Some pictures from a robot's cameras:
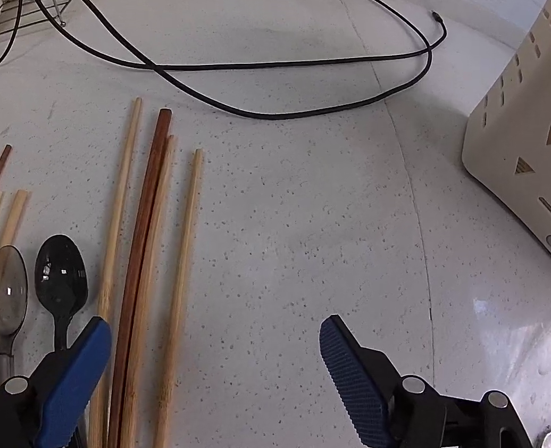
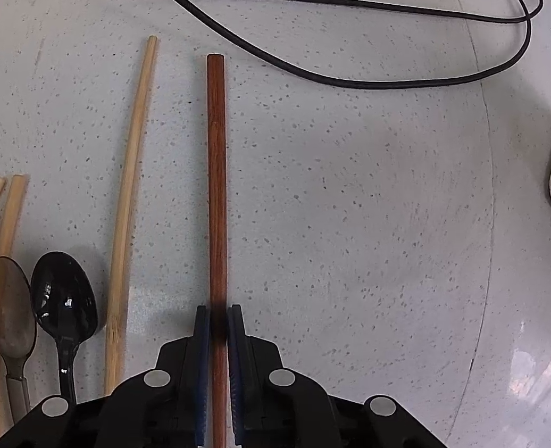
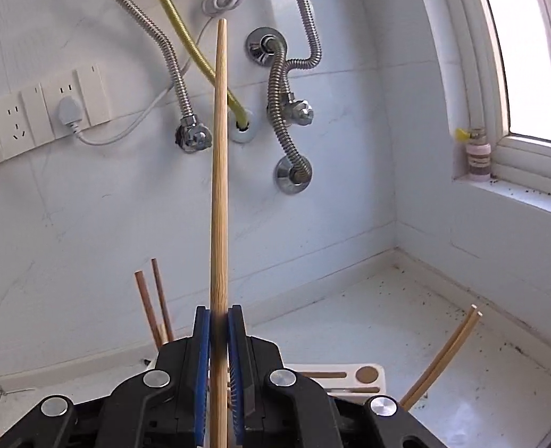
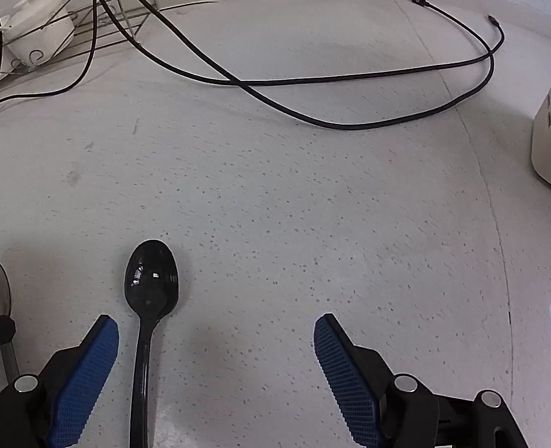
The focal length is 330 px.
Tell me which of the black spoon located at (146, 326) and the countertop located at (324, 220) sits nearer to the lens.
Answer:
the black spoon
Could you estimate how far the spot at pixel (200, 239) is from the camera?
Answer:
roughly 181 mm
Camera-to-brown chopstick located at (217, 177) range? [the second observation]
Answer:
roughly 130 mm
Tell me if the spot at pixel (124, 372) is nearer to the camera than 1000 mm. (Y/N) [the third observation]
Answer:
Y
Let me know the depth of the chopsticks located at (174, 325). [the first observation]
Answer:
roughly 145 mm
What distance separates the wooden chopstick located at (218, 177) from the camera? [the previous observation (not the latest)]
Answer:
roughly 133 mm
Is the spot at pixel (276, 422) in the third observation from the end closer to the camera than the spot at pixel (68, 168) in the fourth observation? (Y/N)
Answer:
Y
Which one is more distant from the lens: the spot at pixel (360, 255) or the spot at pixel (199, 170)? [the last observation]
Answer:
the spot at pixel (199, 170)
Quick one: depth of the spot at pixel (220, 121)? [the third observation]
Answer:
roughly 139 mm
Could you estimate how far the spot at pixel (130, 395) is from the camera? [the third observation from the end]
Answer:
roughly 64 mm
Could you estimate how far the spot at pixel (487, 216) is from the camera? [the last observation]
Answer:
roughly 175 mm
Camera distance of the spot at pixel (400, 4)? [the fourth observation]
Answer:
roughly 306 mm
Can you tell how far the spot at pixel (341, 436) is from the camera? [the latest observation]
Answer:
roughly 128 mm
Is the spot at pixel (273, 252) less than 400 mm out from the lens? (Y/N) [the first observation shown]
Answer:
Y
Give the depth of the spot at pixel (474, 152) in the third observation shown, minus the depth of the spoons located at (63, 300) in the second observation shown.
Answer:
327 mm
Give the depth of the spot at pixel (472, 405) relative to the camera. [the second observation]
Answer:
roughly 139 mm
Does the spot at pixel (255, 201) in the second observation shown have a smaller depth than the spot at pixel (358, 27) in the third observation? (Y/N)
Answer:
Y
